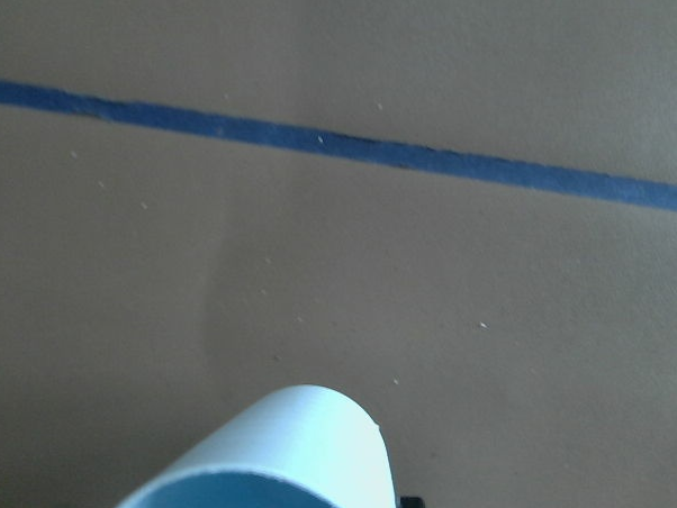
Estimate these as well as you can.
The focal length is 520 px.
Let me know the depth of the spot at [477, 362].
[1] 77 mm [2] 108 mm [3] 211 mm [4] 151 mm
[3]
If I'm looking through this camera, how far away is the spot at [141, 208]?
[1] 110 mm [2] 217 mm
[2]
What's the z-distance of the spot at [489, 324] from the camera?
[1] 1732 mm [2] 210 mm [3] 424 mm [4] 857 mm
[2]
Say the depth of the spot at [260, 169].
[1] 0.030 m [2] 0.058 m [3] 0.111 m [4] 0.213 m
[4]
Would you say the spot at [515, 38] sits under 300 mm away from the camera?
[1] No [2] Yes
[2]
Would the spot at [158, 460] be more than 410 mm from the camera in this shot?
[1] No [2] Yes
[1]
